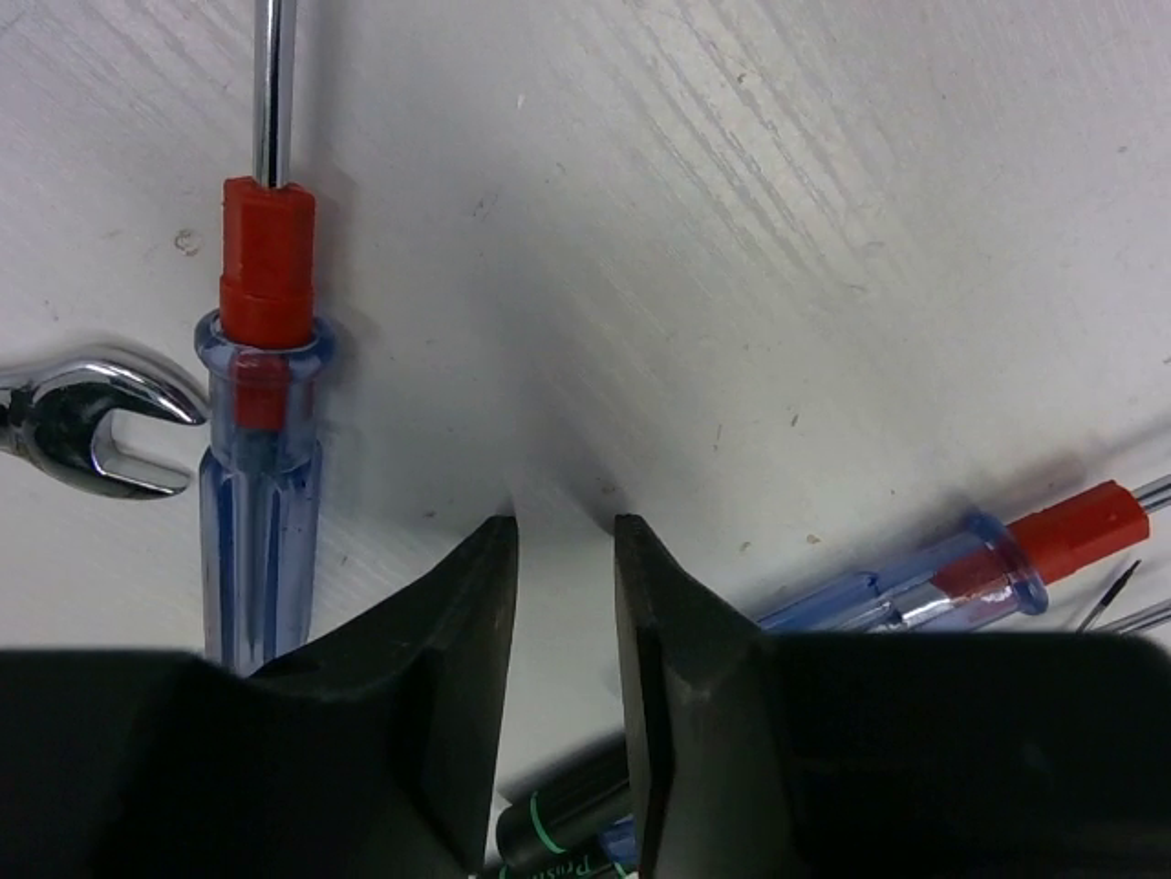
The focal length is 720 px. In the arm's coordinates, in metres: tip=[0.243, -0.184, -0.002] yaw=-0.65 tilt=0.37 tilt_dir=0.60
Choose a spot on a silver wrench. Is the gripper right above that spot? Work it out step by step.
Silver wrench: at (59, 401)
Spot straight below the gripper: (560, 519)
Gap right in the picture ≈ -0.085 m
Gap up in the picture ≈ 0.037 m
Picture right, in the arm's axes = (cos(yaw), sin(yaw)) = (cos(-0.65), sin(-0.65)) = (0.796, -0.605)
Picture up, in the arm's axes = (-sin(yaw), cos(yaw)) = (0.605, 0.796)
Move = gap right × picture right + gap up × picture up = -0.085 × (0.796, -0.605) + 0.037 × (0.605, 0.796) = (-0.045, 0.081) m
New position = tip + move = (0.243, -0.184) + (-0.045, 0.081) = (0.198, -0.103) m
Length of the move = √((-0.045)² + 0.081²) = 0.093 m
Lined up (within 0.02 m)? 0.093 ≥ 0.02, so no
